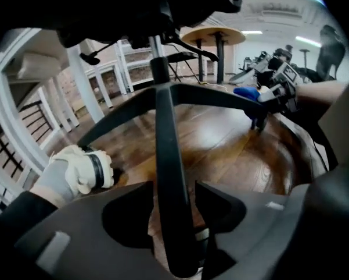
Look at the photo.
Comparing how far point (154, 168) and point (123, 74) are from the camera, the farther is point (123, 74).
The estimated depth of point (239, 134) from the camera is 10.3 inches.
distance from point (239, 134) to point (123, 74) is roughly 102.1 inches
